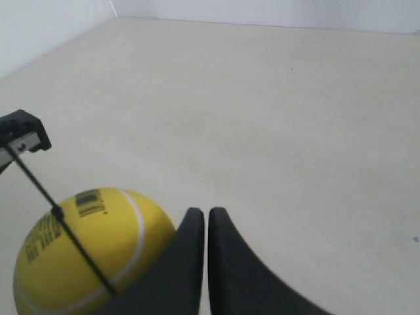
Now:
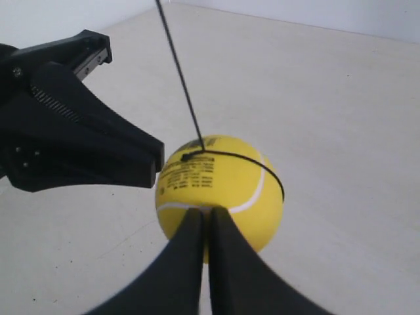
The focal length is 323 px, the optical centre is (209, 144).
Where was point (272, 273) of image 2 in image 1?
on the gripper
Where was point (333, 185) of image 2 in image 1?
[281, 177]
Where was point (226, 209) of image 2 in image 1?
moved
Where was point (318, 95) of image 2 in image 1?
[263, 92]
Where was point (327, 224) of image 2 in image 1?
[277, 217]
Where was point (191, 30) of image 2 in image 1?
[138, 41]
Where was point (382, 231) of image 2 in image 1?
[328, 216]
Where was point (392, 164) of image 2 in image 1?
[334, 149]
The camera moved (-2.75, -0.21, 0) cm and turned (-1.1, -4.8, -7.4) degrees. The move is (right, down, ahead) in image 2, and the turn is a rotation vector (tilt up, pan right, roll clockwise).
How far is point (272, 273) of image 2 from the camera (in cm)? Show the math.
Match in image 1: it moves with the camera, so can't triangulate
Depth ≈ 7.5 cm
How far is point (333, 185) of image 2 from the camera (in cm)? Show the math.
Match in image 1: (281, 177)
Lens distortion: small
Corrected for the turn = (281, 177) rotated by (1.1, 4.8, 7.4) degrees = (305, 182)
Shift in x = 305 − 333 = -28 px
Pixels from centre = 305 − 209 = 96 px
Depth = (focal length × move right − pixels from centre × move ahead) ÷ shift = (323 × (-2.75) − 96 × 0) ÷ (-28) = (-888.25 − 0) ÷ (-28) = -888.25 ÷ (-28) = 31.7 cm
